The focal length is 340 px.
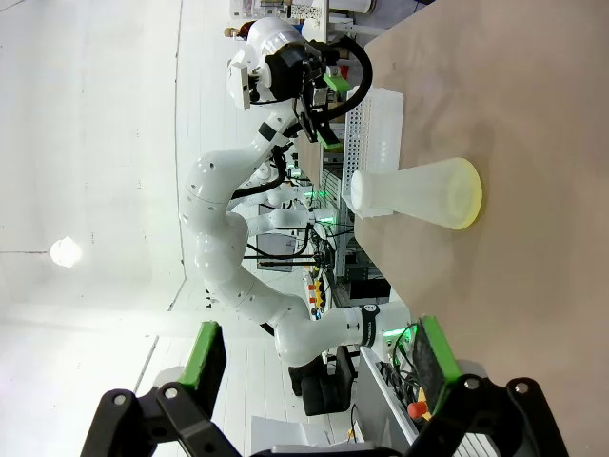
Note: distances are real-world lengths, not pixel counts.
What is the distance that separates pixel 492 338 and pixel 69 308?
468.6 cm

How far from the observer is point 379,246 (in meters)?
0.851

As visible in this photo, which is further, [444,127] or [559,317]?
[444,127]

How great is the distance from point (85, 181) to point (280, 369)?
3.467 m

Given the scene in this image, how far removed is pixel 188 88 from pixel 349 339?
396.7 centimetres

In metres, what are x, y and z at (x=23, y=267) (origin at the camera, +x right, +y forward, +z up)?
(-4.059, 3.743, -0.470)

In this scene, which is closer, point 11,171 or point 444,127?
point 444,127

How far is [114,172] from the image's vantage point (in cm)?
400.9

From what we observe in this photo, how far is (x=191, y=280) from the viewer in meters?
4.866

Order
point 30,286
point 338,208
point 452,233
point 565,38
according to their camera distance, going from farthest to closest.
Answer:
point 30,286 → point 338,208 → point 452,233 → point 565,38

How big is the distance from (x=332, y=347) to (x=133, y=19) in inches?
176.30

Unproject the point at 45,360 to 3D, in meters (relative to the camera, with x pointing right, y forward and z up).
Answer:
(-2.714, 2.678, -1.310)

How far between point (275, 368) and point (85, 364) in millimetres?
2059

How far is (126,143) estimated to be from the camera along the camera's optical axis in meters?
3.917

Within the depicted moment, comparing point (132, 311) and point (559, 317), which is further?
point (132, 311)

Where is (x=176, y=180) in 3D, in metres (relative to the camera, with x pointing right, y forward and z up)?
(-1.698, 4.270, 0.705)

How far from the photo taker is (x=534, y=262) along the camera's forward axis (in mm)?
327

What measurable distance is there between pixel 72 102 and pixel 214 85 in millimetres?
1920

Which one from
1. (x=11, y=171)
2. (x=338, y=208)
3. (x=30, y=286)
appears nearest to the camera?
(x=338, y=208)

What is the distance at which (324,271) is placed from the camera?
2.294 meters

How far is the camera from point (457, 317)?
19.18 inches

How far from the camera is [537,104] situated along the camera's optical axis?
0.304 m

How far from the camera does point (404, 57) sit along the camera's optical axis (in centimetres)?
64.0
